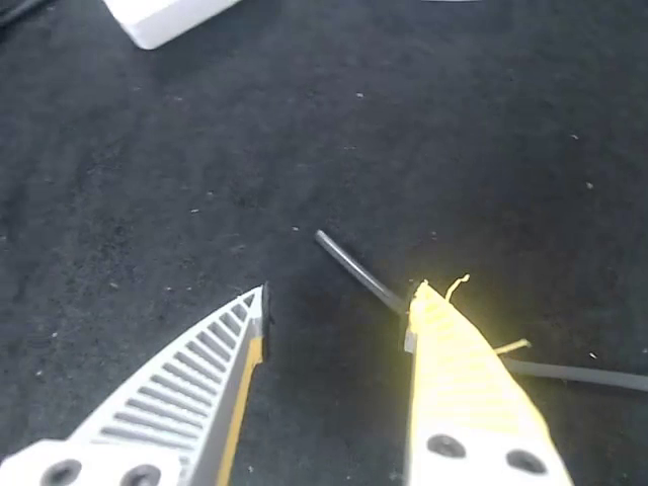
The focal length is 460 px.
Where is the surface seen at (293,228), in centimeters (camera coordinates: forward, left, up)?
(15.0, 0.6, 0.3)

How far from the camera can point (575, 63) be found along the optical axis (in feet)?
0.525

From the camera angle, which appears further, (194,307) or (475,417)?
(194,307)

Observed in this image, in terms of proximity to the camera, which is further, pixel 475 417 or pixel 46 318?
pixel 46 318

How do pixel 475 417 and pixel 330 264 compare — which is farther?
pixel 330 264

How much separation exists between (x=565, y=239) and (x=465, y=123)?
0.169ft

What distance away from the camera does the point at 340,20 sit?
0.156 m

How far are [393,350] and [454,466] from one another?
80 mm

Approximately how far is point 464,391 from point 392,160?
0.281 feet

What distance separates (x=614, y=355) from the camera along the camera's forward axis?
0.154m

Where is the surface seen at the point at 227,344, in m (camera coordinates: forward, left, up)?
(0.104, 0.019, -0.024)

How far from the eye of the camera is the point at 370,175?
0.501 ft

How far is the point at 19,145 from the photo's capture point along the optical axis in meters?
0.147

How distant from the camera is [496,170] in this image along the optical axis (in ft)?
0.510

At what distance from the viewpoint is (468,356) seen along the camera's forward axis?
9.7 cm

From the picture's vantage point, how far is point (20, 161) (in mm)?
147

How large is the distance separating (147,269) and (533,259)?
12.6 cm

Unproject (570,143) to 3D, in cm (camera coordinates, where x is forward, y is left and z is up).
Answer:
(15.8, -8.8, 3.2)

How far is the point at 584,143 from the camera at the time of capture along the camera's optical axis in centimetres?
15.8

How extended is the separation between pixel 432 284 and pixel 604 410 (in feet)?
0.233

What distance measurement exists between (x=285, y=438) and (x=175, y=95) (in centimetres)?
11.6
